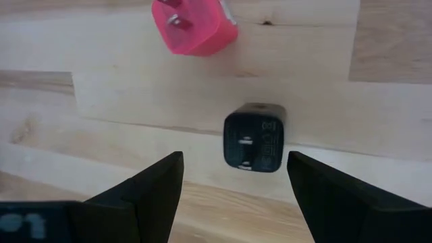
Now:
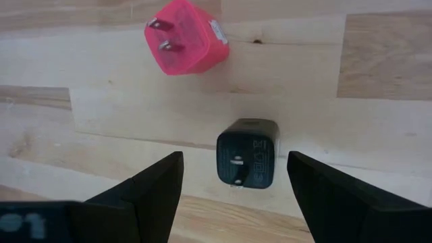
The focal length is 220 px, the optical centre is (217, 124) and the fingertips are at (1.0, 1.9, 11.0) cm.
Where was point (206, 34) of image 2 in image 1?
[215, 11]
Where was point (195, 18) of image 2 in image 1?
out of view
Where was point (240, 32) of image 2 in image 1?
[249, 13]
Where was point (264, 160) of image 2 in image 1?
[273, 142]
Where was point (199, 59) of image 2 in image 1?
[208, 37]
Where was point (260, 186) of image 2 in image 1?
[267, 170]
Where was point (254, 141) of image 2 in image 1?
[263, 123]
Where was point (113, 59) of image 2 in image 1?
[117, 42]
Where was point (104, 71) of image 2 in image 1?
[107, 54]
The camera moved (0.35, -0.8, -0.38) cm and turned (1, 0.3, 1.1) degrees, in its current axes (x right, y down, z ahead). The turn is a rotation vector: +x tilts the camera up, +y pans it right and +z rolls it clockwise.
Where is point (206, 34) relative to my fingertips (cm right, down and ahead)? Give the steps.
Same point in image 1: (215, 11)
Lens distortion: small
Without the rotation = (215, 11) rotated by (-1, -0.3, -1.1) degrees = (212, 16)
Disparity in y = 16 - 34 = -18 px
Pixels from centre = 16 - 124 = -108 px
Depth = (focal length × move down - pixels from centre × move ahead) / disparity = (220 × (-0.8) - (-108) × (-0.38)) / (-18) = (-176 - 41.04) / (-18) = -217.04 / (-18) = 12.1 cm
Right of the camera = (x - centre x) × depth / focal length = (206 - 217) × 12.1 / 220 = -0.6 cm
Down from the camera = (y - centre y) × depth / focal length = (34 - 124) × 12.1 / 220 = -5.0 cm
Offset = (right, down, depth) - fingertips = (-0.6, -5.0, 12.1) - (1.0, 1.9, 11.0) = (-1.6, -6.9, 1.1) cm
Would the fingertips close on that exact spot? no
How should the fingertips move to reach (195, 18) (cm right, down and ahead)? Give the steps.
Same point in image 1: out of view, so can't triangulate
Estimated depth ≈ 11.2 cm
Right of the camera = (x - centre x) × depth / focal length = (195 - 217) × 11.2 / 220 = -1.1 cm
Down from the camera = (y - centre y) × depth / focal length = (18 - 124) × 11.2 / 220 = -5.4 cm
Offset = (right, down, depth) - fingertips = (-1.1, -5.4, 11.2) - (1.0, 1.9, 11.0) = (-2.1, -7.3, 0.2) cm
Would the fingertips close on that exact spot? no
